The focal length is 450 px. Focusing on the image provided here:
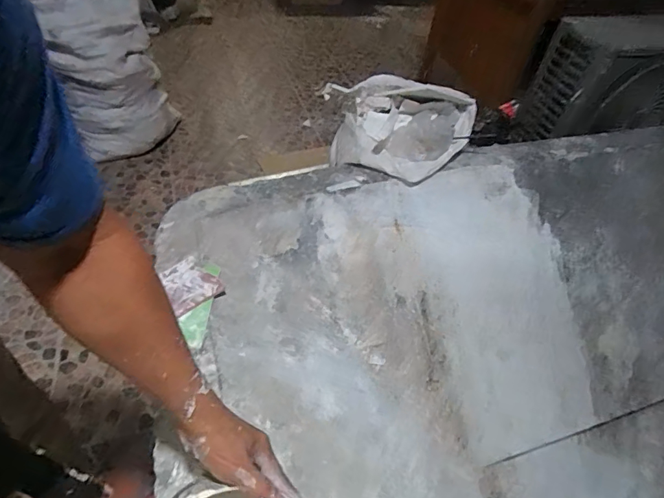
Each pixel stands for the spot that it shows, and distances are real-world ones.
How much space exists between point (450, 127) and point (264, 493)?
2.933 feet

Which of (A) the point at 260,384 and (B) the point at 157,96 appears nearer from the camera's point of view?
(A) the point at 260,384

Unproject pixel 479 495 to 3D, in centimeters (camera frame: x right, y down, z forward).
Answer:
(34.6, 57.6, 110.4)

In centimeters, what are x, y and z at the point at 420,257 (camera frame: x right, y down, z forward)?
(21.1, 1.8, 108.7)

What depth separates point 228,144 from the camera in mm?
1897

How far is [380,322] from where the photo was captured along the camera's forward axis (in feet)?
3.520

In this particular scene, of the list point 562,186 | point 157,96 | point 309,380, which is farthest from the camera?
point 157,96

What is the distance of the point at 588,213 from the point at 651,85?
48.1 centimetres

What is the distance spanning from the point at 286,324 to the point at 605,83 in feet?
3.877

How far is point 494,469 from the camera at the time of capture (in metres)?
1.183

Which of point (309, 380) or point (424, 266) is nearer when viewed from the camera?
point (309, 380)

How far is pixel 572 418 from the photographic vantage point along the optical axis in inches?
47.70

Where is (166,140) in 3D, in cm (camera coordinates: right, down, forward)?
(-66.9, -43.9, 182.3)

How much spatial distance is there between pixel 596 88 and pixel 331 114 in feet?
3.579

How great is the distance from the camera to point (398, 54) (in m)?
2.519

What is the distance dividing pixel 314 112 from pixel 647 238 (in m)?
1.379

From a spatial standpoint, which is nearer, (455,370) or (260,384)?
(260,384)

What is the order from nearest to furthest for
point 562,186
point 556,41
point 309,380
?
point 309,380
point 562,186
point 556,41

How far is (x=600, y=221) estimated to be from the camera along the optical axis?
1.229 meters

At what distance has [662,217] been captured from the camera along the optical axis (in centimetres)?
132.4

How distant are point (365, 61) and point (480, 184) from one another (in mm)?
1660

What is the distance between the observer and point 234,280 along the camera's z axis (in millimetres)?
897

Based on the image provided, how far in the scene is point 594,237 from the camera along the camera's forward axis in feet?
4.043
